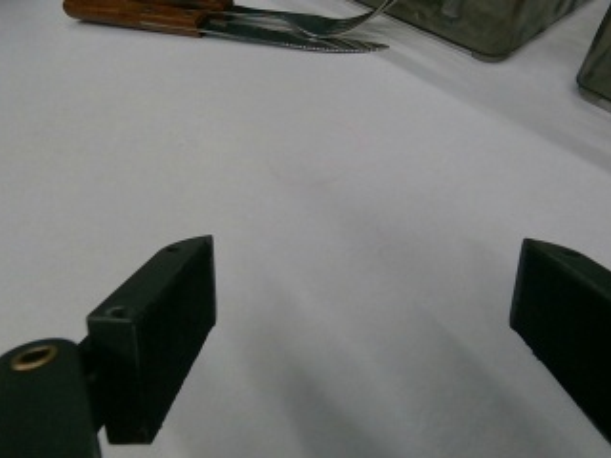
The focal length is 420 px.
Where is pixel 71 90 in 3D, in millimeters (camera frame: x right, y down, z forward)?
(-123, -73, 223)

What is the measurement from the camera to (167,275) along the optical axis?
0.076m

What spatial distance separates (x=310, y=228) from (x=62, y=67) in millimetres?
191

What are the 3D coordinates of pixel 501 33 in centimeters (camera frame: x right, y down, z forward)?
(8.9, -8.9, 18.4)

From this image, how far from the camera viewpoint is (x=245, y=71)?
211mm

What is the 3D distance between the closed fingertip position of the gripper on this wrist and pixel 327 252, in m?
0.027

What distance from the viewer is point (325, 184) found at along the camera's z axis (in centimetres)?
15.7

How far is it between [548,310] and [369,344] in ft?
0.166

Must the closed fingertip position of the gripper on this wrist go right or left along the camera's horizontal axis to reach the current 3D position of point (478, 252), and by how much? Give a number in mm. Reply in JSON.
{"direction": "right", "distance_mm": 41}

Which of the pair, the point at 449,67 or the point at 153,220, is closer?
the point at 153,220

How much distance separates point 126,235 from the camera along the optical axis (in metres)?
0.157

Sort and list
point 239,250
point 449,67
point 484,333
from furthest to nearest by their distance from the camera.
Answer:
point 449,67 → point 239,250 → point 484,333

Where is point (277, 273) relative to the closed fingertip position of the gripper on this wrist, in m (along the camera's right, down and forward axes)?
(-0.022, 0.008, 0.025)

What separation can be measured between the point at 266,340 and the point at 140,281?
0.057 meters

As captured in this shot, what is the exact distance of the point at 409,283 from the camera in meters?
0.127

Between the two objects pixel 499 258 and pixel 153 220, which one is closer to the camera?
pixel 499 258

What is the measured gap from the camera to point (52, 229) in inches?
6.48

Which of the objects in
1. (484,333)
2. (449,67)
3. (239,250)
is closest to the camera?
(484,333)

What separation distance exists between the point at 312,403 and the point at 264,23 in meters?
0.203

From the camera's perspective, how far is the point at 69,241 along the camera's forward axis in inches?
6.28

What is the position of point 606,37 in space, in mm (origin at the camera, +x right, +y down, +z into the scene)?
(117, -75, 155)

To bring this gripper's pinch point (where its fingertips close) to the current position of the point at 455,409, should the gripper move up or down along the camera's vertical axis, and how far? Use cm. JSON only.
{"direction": "down", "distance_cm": 4.0}

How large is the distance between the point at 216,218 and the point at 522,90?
13.8 centimetres

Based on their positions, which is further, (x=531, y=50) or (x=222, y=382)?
(x=531, y=50)

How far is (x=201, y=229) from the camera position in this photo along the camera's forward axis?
0.153 meters

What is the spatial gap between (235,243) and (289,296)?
30mm

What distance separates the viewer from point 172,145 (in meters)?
0.184
